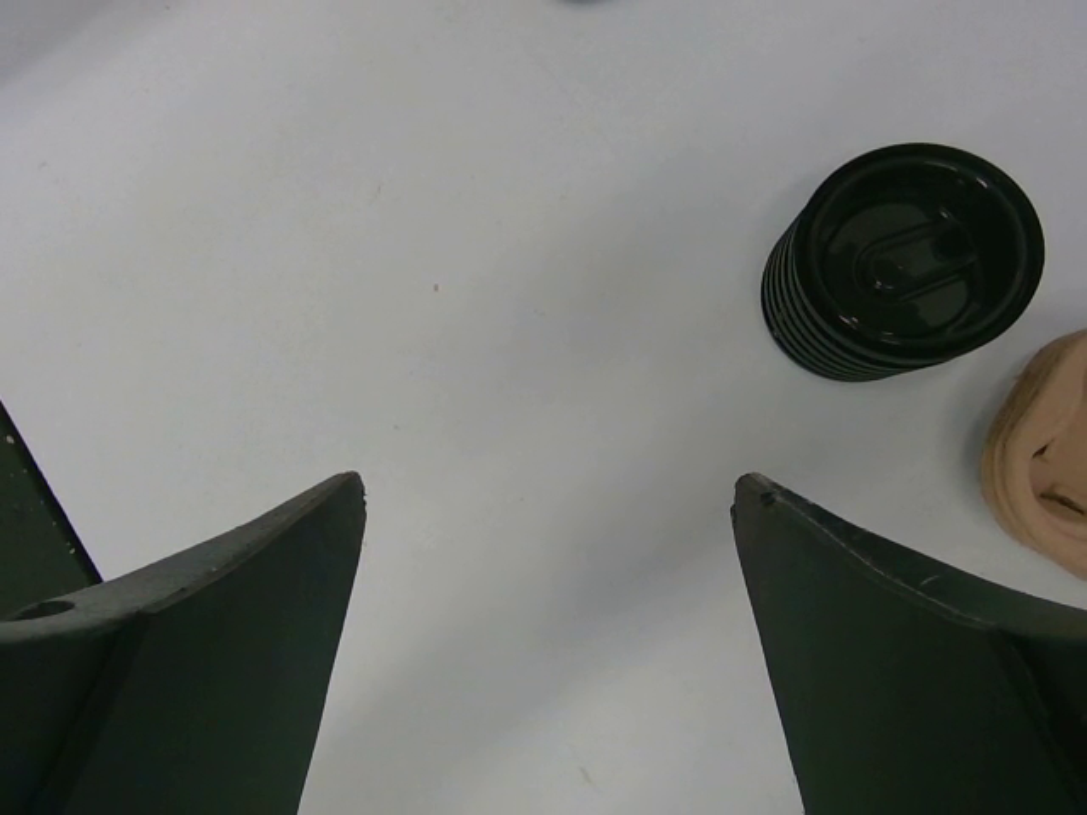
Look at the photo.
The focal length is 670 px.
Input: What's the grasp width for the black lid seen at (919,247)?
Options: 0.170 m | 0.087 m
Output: 0.087 m
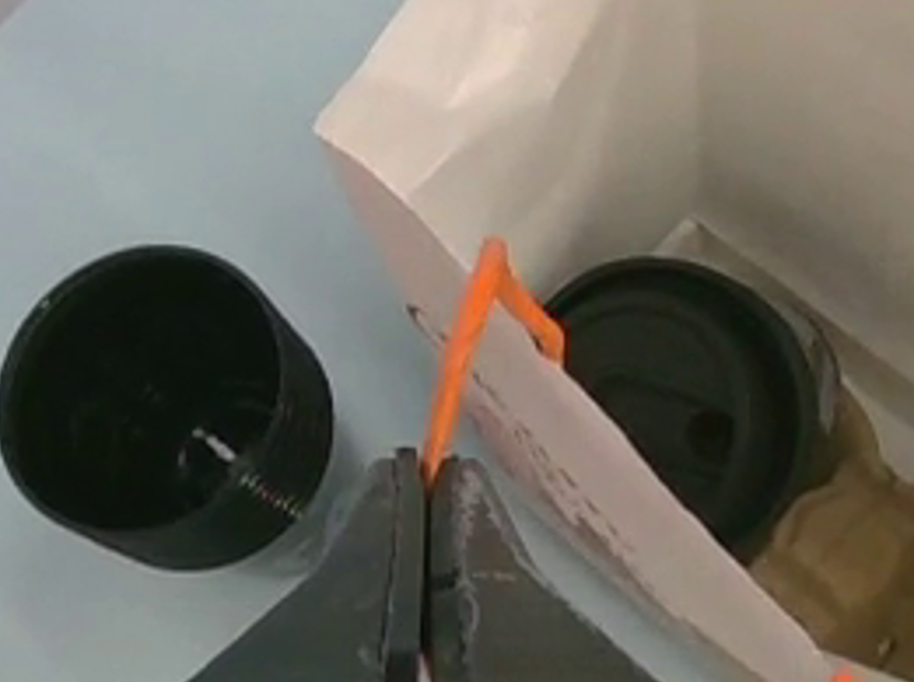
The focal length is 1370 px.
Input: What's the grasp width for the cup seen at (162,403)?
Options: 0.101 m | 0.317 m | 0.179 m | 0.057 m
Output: 0.101 m
